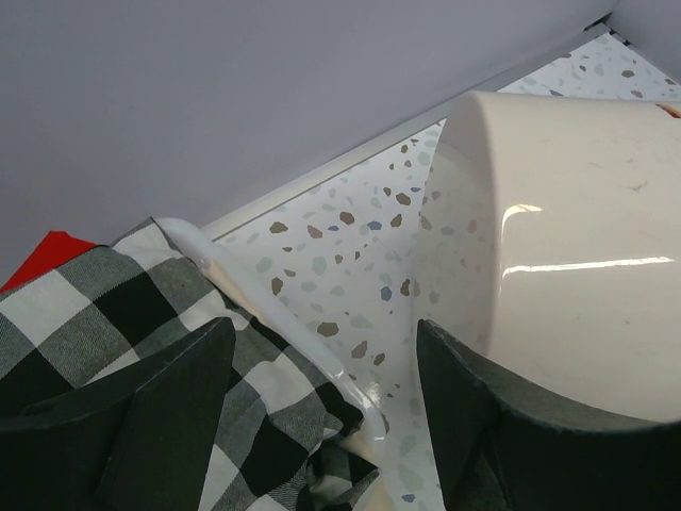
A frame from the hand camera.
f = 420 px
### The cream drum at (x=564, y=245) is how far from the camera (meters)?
0.189 meters, roughly.

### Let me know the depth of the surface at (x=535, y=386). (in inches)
About 3.4 inches from the camera.

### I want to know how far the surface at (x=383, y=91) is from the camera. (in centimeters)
About 48.5 centimeters from the camera.

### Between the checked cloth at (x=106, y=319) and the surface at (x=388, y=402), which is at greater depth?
The surface at (x=388, y=402) is farther.

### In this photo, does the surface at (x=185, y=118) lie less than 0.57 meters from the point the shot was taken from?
Yes

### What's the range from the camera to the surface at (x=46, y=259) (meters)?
About 0.293 meters.

